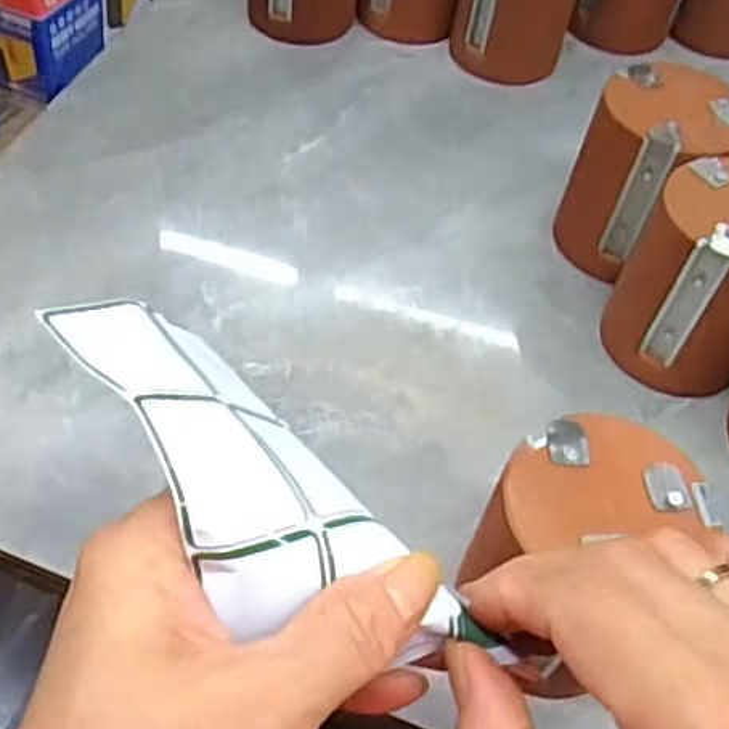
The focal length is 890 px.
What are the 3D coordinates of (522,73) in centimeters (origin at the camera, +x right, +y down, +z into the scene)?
(11.0, -20.3, 62.8)

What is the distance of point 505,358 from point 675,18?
1.156ft

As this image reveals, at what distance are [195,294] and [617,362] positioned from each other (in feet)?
0.77

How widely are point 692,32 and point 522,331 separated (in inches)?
12.93

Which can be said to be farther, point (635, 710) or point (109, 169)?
point (109, 169)

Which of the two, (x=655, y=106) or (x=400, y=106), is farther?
(x=400, y=106)

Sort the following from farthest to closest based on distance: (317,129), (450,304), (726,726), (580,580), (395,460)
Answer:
(317,129), (450,304), (395,460), (580,580), (726,726)

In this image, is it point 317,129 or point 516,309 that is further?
point 317,129

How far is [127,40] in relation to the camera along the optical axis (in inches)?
24.57

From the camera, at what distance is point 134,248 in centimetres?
51.2

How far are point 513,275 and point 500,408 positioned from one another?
0.10 m

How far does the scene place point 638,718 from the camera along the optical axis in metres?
0.19

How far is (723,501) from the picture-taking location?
1.472 ft

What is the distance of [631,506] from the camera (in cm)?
32.7

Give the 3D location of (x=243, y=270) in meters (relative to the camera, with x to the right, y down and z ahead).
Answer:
(-0.070, -0.054, 0.510)

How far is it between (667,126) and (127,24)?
15.22 inches

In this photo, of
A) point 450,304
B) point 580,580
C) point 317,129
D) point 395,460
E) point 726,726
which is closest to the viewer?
point 726,726

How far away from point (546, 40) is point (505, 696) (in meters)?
0.51

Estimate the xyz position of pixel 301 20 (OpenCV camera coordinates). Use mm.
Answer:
(-45, -244, 633)

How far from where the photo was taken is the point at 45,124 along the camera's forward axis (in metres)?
0.56

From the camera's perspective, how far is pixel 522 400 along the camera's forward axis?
47.4 centimetres

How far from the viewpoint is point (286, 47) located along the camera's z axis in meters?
0.64

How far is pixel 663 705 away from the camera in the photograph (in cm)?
18.2
